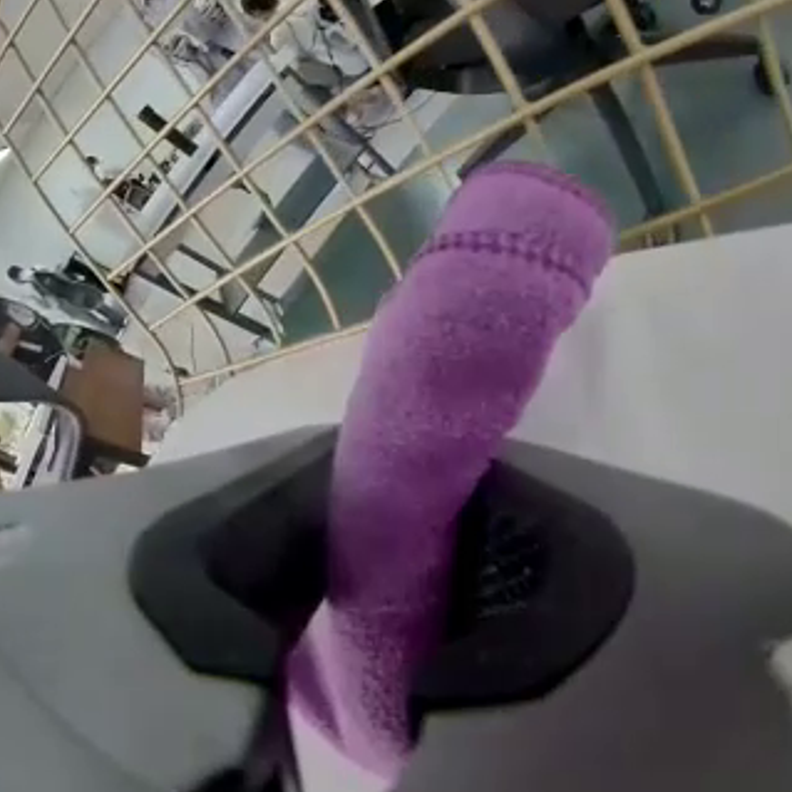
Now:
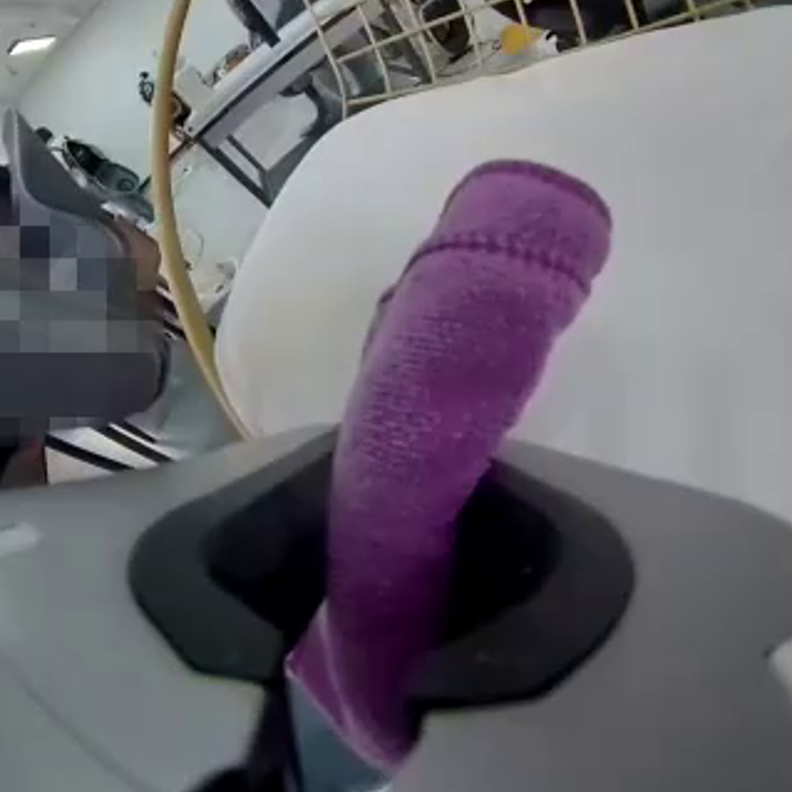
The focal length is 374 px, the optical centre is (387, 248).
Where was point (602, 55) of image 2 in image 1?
hidden
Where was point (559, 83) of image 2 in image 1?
hidden
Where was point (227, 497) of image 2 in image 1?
on the gripper
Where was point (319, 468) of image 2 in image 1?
on the gripper
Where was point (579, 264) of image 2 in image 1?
on the gripper
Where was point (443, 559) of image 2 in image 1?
on the gripper
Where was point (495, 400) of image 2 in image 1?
on the gripper
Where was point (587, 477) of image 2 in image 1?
on the gripper
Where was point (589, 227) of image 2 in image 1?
on the gripper
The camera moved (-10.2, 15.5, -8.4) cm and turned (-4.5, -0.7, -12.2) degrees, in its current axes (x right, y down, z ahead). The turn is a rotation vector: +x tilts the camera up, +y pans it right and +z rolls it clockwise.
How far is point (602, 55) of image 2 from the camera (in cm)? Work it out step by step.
Match in image 1: hidden, so can't triangulate
Estimated depth ≈ 20.4 cm
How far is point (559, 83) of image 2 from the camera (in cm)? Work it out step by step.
Match in image 1: hidden, so can't triangulate
Estimated depth ≈ 20.9 cm
